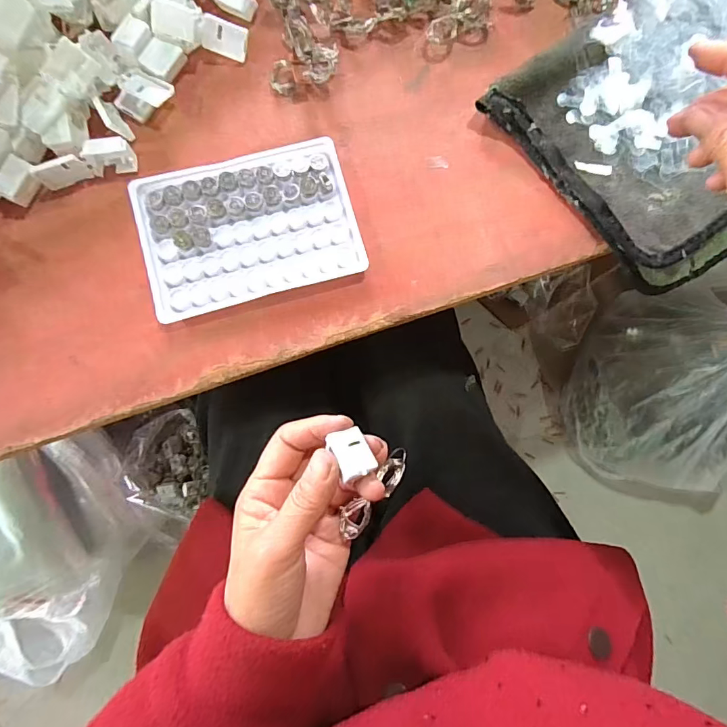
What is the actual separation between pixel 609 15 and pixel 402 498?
15.44 inches

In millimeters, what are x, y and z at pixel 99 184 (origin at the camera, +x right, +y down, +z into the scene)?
(-163, -115, 298)

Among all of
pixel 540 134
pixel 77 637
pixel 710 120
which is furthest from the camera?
pixel 77 637

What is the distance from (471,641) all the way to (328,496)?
0.529 feet

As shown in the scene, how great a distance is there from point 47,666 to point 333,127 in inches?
28.66

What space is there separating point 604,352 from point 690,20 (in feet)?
1.747

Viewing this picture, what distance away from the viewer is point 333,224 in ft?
0.937

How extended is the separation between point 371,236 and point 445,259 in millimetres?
50

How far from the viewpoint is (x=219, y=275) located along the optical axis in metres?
0.286

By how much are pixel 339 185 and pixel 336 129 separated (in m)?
0.043

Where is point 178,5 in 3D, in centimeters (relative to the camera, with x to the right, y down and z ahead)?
(-11.2, -22.4, 28.5)

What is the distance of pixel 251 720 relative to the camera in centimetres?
22.6

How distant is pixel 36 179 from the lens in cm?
28.9

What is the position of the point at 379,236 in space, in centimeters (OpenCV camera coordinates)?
(1.3, -8.3, 28.2)

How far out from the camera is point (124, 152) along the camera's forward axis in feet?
0.946

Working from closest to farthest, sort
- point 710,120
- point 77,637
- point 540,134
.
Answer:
point 710,120
point 540,134
point 77,637

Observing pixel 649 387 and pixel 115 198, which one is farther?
pixel 649 387

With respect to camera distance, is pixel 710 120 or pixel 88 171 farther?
pixel 88 171

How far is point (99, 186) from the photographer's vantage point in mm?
299

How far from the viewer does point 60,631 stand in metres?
0.630

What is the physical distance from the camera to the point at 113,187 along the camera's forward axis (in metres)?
0.296

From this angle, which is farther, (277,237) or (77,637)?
(77,637)

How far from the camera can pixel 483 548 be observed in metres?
0.325
